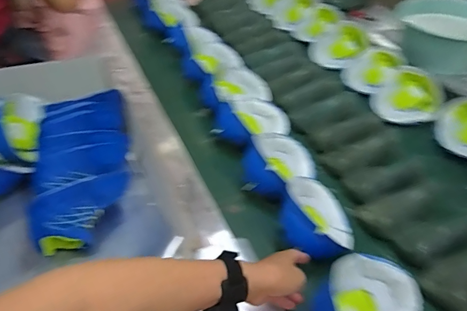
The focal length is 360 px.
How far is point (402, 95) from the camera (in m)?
0.897
